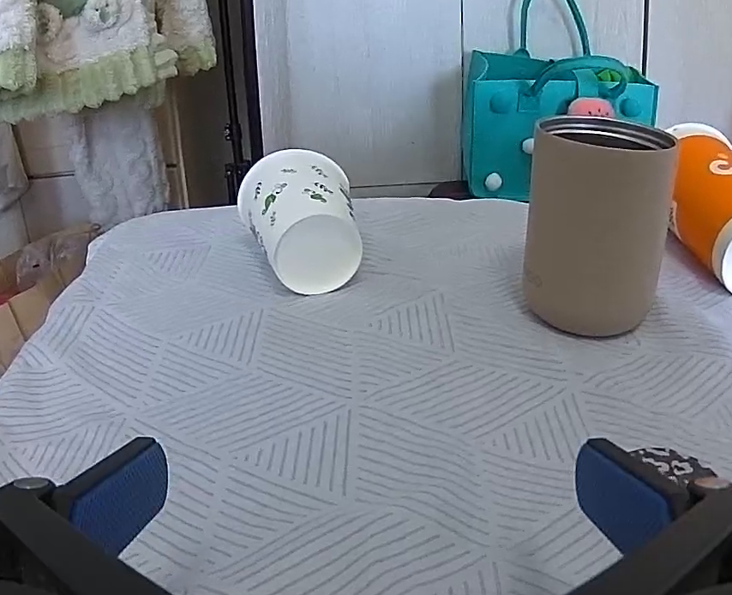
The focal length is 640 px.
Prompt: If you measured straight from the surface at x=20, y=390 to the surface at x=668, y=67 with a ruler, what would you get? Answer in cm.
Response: Approx. 117.2 centimeters.

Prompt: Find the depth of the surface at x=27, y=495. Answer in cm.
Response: Approx. 8.6 centimeters.

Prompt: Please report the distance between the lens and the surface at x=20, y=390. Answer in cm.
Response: Approx. 27.7 centimeters.

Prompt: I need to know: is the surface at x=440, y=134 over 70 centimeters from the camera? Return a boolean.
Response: True

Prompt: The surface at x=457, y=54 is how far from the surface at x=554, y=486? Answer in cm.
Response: Approx. 93.2 centimeters.

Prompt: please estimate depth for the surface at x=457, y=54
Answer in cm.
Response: Approx. 102.1 centimeters.

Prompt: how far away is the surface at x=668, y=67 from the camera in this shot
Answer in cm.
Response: Approx. 105.2 centimeters.

